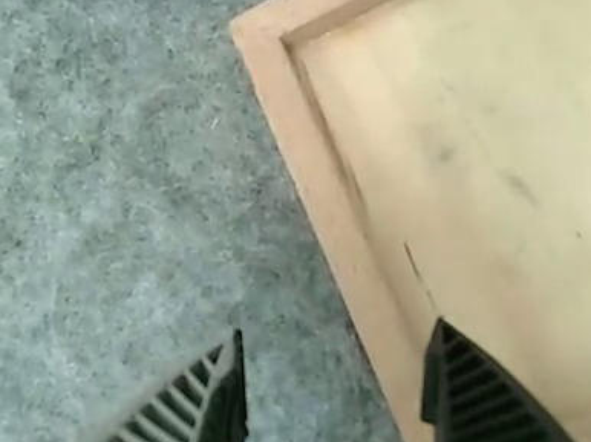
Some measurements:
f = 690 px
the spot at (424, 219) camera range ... 153 mm
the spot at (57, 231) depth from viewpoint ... 175 mm
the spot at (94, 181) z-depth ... 175 mm
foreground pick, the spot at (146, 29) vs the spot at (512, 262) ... The spot at (512, 262)
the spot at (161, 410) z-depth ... 103 mm
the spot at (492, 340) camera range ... 145 mm
